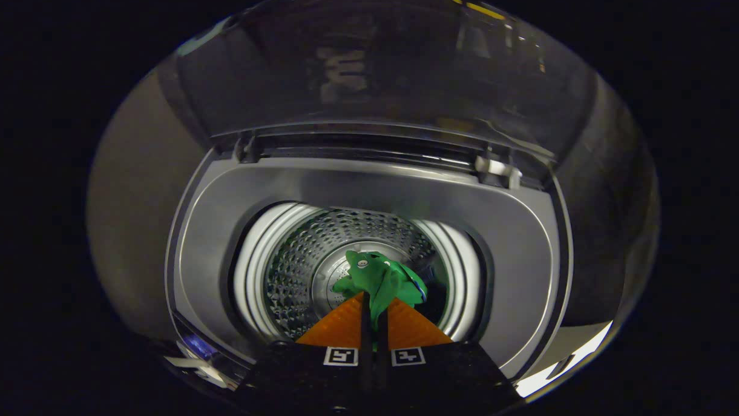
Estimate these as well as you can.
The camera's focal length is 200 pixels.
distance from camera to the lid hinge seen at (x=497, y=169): 130 mm
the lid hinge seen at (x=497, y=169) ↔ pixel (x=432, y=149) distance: 57 mm
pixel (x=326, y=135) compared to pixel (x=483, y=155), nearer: pixel (x=483, y=155)
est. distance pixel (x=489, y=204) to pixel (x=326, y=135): 153 mm
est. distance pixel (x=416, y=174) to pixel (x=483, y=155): 60 mm
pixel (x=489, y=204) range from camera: 141 mm
